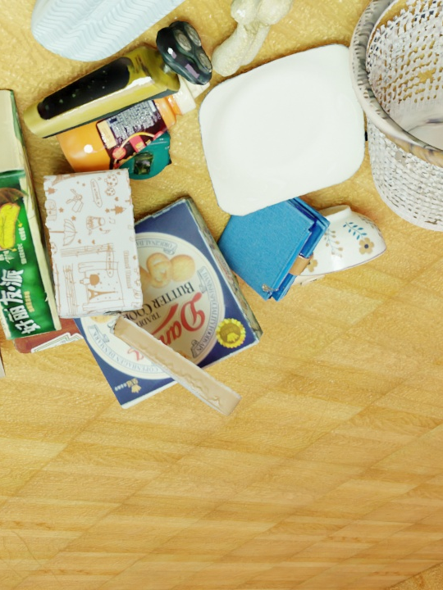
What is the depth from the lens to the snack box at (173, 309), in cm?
85.3
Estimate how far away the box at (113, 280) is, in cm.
73.1
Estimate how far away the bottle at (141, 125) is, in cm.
70.2
